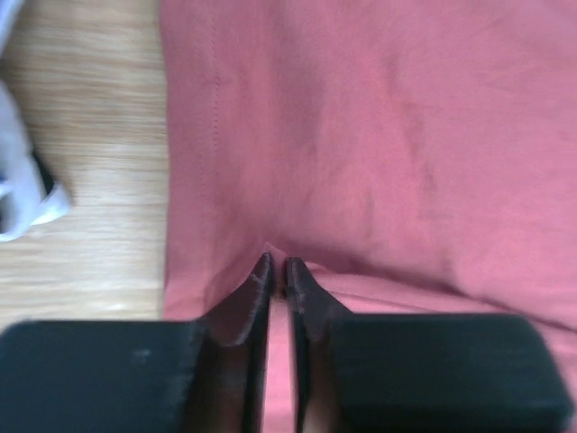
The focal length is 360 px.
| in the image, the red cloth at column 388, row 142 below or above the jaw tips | above |
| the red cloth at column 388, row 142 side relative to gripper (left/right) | right |
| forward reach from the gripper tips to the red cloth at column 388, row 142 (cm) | 6 |
